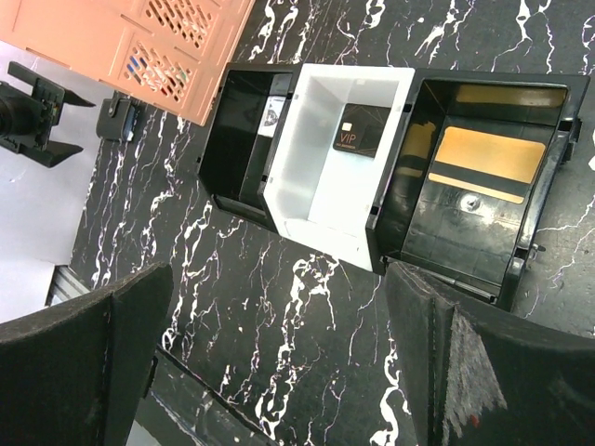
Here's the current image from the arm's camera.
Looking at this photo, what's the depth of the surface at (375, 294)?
381 mm
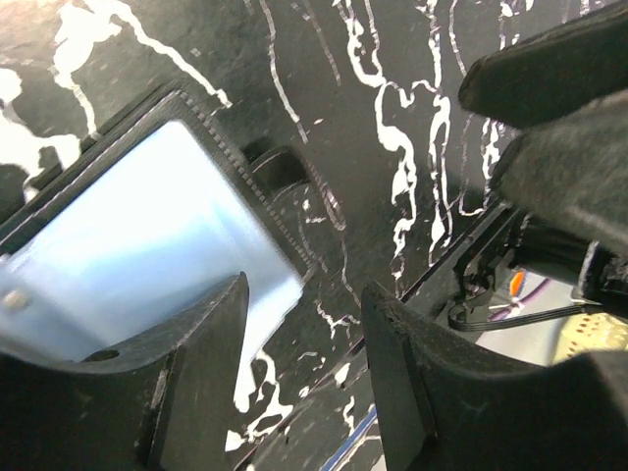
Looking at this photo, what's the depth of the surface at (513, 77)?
104 mm
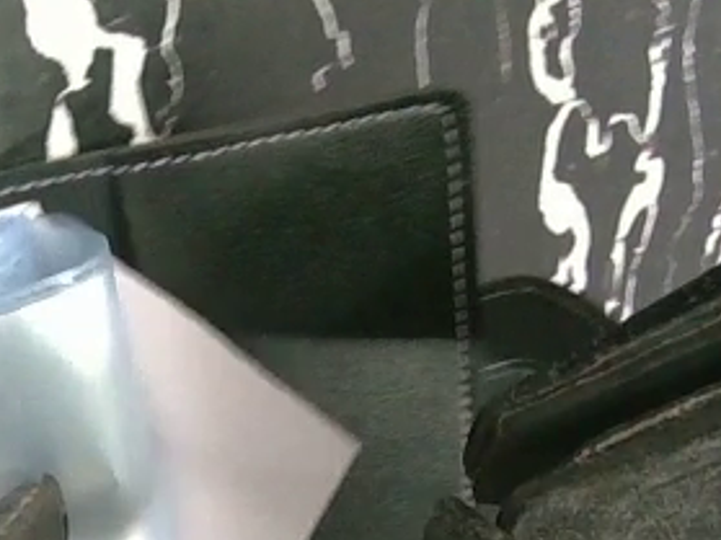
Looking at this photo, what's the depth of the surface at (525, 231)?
272 mm
